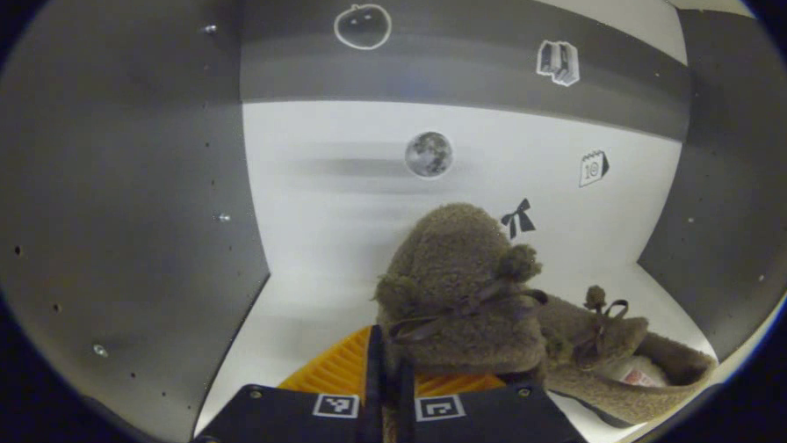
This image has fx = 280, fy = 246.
Question: Consider the moon. Is the calendar to its right or its left in the image?
Answer: Right

Question: Which way must the black bow move to be centred horizontally in the photo, right or left?
Answer: Left

Question: Is the moon more than 1.8 cm wide? Write 1 for yes and 0 for no.
Answer: 1

